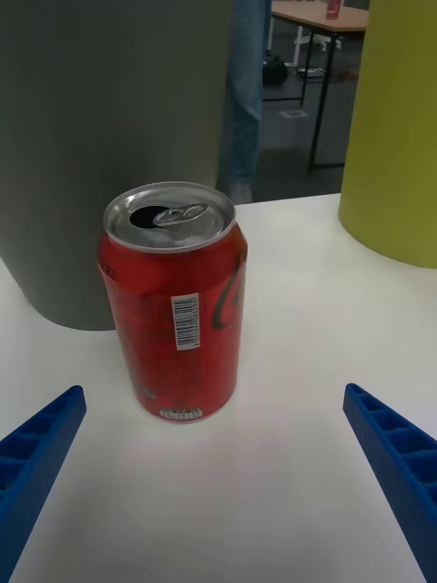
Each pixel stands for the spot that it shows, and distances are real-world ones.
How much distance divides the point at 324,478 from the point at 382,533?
33mm

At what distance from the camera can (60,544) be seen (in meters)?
0.163

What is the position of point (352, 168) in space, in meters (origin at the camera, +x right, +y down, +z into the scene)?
(0.126, -0.116, 0.331)

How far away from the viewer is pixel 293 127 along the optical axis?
2.674 meters

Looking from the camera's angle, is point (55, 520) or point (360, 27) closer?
point (55, 520)

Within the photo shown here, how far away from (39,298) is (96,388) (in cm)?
7.9

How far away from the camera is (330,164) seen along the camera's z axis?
2.133 metres

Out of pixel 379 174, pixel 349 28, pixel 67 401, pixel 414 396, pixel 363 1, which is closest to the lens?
pixel 67 401

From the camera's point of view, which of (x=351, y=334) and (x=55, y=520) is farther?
(x=351, y=334)

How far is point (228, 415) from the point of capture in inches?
8.35

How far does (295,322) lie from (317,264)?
0.258 ft

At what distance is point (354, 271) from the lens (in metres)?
0.316

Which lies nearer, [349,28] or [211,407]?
[211,407]

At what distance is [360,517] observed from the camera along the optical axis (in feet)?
0.566

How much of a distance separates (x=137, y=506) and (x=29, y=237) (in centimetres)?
15.5

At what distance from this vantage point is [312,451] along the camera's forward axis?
19.6 centimetres

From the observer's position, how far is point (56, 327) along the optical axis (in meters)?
0.261

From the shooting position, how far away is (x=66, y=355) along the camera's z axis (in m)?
0.242

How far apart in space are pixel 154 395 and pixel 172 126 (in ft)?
0.457

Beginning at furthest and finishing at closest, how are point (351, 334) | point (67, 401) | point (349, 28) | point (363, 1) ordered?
point (363, 1)
point (349, 28)
point (351, 334)
point (67, 401)

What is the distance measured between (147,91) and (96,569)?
0.215 m

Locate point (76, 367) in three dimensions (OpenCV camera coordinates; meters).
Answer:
(-0.093, 0.049, 0.235)

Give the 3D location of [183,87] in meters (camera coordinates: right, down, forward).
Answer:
(-0.016, -0.100, 0.172)
